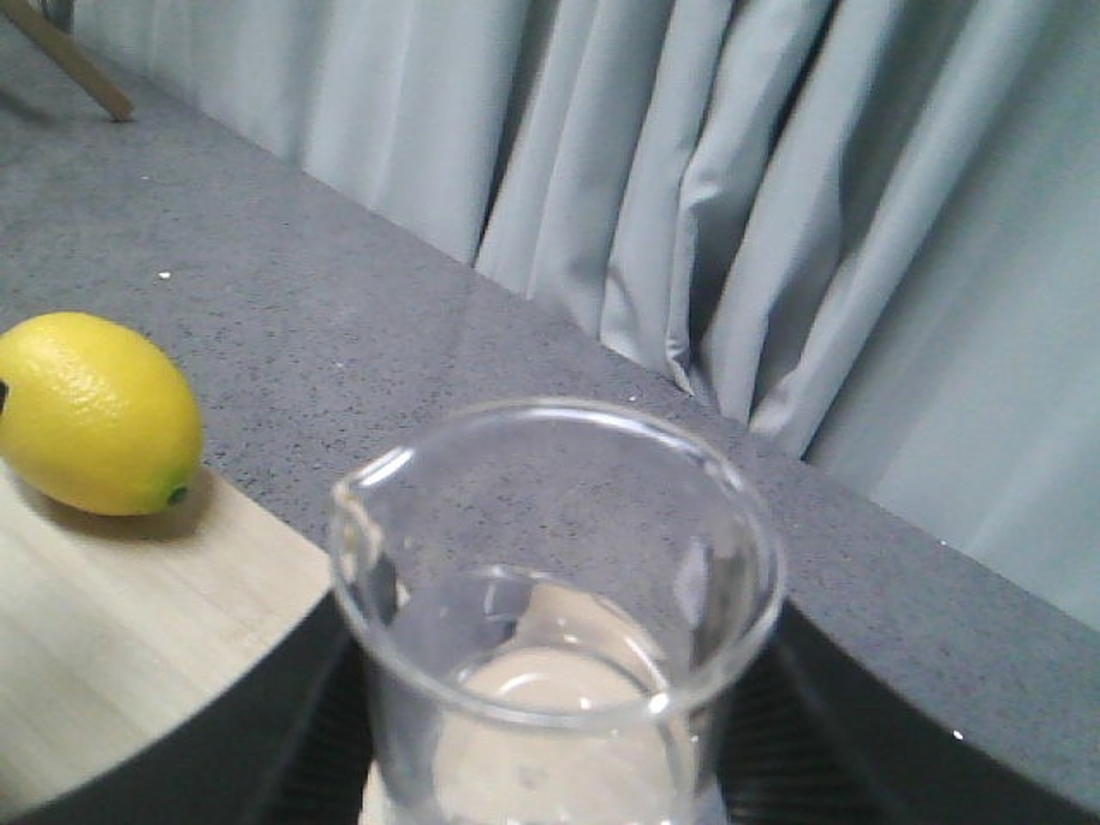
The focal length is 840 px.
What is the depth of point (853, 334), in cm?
52.0
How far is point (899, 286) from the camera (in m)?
0.53
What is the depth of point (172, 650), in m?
0.28
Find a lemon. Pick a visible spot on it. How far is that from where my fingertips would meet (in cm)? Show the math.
Where the fingertips would meet: pixel (561, 622), depth ≈ 11.7 cm
Lemon: pixel (100, 425), depth ≈ 28.5 cm
Forward = object depth - fingertip depth = 28.5 - 11.7 = 16.8 cm
Right of the fingertips ≈ -15.4 cm
Down from the fingertips ≈ -2.1 cm
Total distance = sqrt(forward^2 + right^2 + down^2) = sqrt(16.8^2 + (-15.4)^2 + (-2.1)^2) = 22.9 cm
